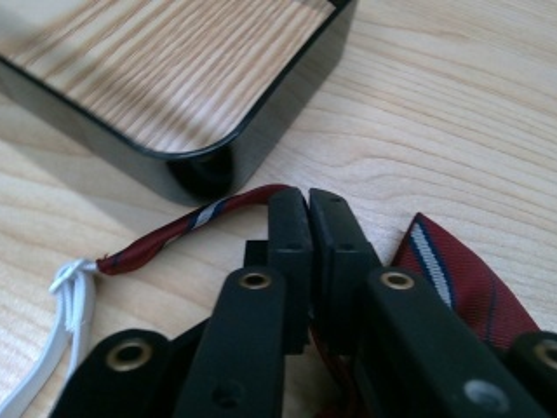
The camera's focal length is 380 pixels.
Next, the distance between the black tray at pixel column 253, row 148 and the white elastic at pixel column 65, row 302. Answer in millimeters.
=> Best guess: 66 mm.
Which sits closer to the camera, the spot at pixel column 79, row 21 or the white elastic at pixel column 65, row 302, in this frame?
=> Looks like the white elastic at pixel column 65, row 302.
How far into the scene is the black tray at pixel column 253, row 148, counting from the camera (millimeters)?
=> The depth is 106 mm.
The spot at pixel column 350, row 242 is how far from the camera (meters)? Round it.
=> Roughly 0.08 m.
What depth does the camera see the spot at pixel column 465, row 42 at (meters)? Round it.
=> It's 0.15 m away.
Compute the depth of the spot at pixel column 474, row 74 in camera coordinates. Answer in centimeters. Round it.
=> The spot at pixel column 474, row 74 sits about 14 cm away.
